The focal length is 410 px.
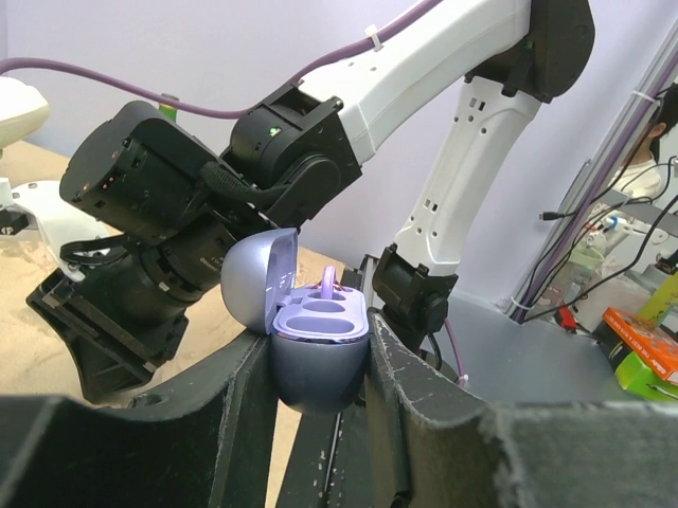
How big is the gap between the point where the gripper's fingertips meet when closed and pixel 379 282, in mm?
332

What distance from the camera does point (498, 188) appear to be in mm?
713

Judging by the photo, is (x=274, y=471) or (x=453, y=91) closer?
(x=274, y=471)

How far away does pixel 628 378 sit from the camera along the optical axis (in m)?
0.67

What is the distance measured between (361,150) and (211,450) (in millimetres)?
244

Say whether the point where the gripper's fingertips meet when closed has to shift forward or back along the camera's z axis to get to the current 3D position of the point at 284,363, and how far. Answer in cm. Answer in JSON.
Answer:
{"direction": "back", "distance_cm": 4.1}

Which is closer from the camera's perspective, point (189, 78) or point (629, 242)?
point (189, 78)

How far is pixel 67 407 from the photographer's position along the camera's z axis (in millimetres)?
38

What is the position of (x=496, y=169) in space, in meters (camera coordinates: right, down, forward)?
(0.148, -0.086, 0.404)

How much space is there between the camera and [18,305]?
0.41 m

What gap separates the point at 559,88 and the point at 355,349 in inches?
14.17

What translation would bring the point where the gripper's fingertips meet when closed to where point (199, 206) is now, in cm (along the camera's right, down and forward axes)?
(-7.8, -5.4, 9.4)

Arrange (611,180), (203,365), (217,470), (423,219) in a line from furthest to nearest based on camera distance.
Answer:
(611,180)
(423,219)
(203,365)
(217,470)

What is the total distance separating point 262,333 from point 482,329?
63.7 cm

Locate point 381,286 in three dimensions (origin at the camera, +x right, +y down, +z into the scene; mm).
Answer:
(41, 33, 476)

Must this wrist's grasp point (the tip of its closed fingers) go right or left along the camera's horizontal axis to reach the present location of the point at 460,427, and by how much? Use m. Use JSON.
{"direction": "right", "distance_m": 0.019}

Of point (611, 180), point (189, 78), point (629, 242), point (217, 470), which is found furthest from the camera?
point (629, 242)

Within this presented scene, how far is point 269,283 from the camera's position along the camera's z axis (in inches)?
4.33

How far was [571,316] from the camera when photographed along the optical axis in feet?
2.71

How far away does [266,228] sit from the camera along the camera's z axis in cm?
27.1

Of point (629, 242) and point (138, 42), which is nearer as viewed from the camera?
point (138, 42)

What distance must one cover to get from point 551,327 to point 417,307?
1.589 ft

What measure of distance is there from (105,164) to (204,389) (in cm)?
17.0

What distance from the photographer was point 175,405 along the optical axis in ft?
0.23

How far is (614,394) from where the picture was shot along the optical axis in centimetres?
65.8

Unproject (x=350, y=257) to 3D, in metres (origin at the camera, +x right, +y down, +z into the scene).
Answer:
(0.008, 0.001, 0.809)

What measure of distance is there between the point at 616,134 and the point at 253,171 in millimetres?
629
